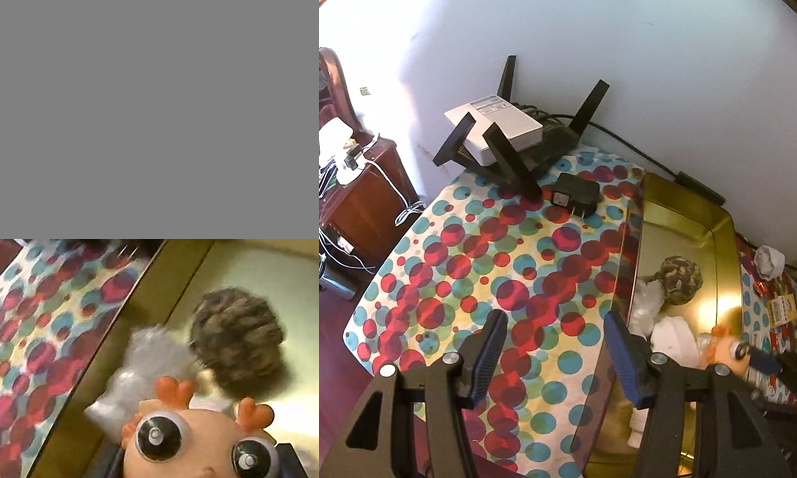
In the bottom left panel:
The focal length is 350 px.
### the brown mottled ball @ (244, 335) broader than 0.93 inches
yes

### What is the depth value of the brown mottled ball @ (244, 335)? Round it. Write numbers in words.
seven inches

